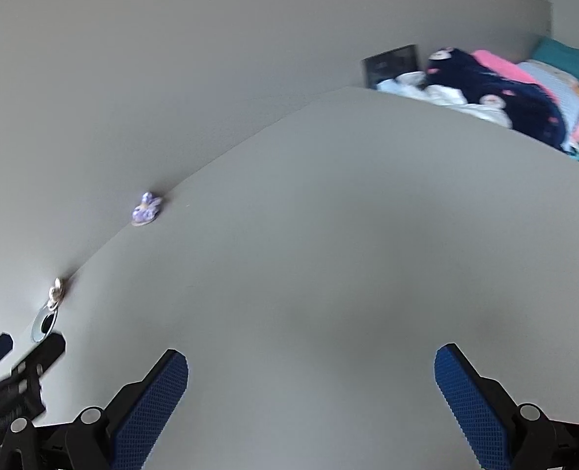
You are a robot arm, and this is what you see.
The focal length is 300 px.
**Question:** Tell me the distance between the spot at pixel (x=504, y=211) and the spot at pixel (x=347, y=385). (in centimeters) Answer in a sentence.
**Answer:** Taking depth into account, the spot at pixel (x=504, y=211) and the spot at pixel (x=347, y=385) are 19.3 cm apart.

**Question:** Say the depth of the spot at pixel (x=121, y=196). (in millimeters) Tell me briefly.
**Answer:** The spot at pixel (x=121, y=196) sits 334 mm from the camera.

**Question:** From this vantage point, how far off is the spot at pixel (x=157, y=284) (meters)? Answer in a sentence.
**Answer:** The distance between the lens and the spot at pixel (x=157, y=284) is 0.260 m.

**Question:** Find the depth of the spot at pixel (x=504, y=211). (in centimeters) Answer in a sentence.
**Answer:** Relative to the camera, the spot at pixel (x=504, y=211) sits at a depth of 20.9 cm.

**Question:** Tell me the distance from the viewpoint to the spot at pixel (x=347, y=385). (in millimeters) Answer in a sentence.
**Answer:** The spot at pixel (x=347, y=385) is at a depth of 157 mm.

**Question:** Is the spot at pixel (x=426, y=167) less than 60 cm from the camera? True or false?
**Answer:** true

